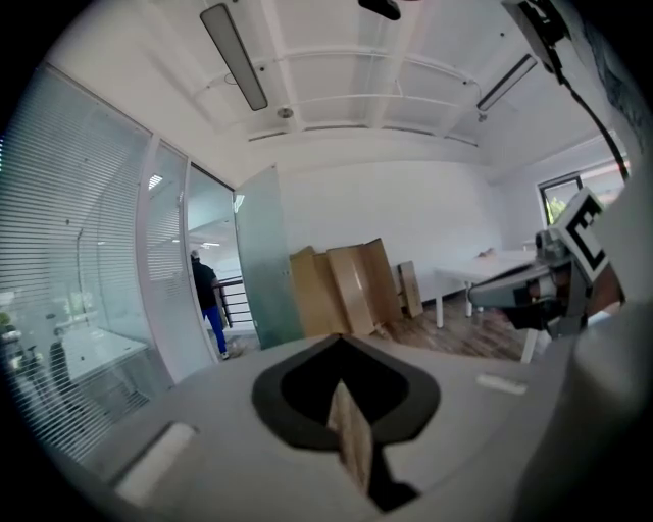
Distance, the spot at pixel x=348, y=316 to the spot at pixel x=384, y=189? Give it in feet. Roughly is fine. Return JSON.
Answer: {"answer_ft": 6}
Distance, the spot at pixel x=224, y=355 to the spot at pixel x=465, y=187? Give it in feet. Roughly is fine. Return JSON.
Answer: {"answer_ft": 15}
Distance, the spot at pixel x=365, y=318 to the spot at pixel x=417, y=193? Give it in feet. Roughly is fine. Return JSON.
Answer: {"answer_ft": 7}
